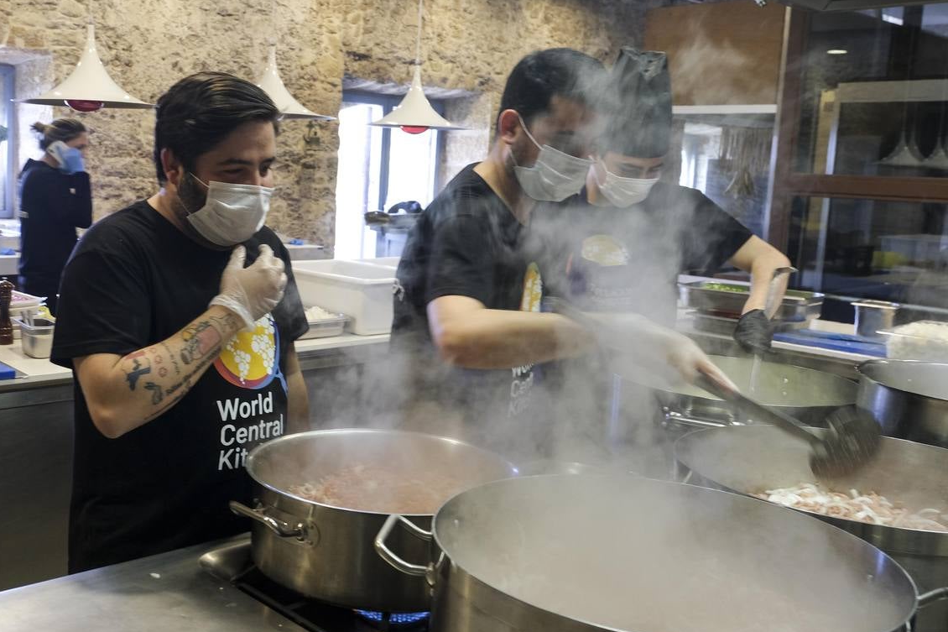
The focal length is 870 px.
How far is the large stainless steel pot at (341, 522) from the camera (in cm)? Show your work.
Edge pixels: (247, 472), (515, 472)
Physical size ≈ 33.4 cm
Size in the image = 515 - 247 = 268 px
Distance = focal length × physical size / size in the image = 870 × 33.4 / 268 = 108.4 cm
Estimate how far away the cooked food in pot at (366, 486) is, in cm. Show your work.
Edge pixels: (293, 485), (456, 493)
Physical size ≈ 26.0 cm
Size in the image = √((456 - 293)² + (493 - 485)²) = 163 px
Distance = focal length × physical size / size in the image = 870 × 26.0 / 163 = 138.8 cm
